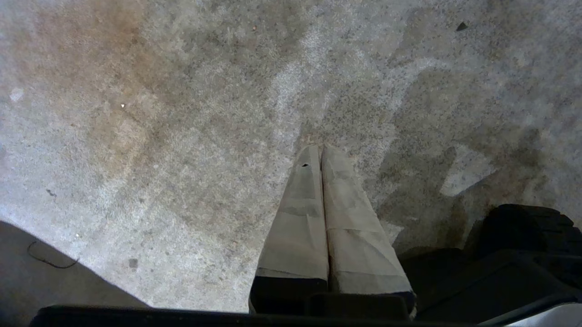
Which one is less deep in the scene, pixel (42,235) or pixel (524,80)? Looks like pixel (524,80).
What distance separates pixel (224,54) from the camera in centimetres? The depth is 43.0 cm.
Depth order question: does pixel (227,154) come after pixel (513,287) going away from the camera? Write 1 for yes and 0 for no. 1
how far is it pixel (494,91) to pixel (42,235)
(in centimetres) Somewhere around 81.2 cm.
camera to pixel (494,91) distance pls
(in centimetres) Looks like 42.5 cm.
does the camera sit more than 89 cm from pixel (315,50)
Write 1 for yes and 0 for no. 0
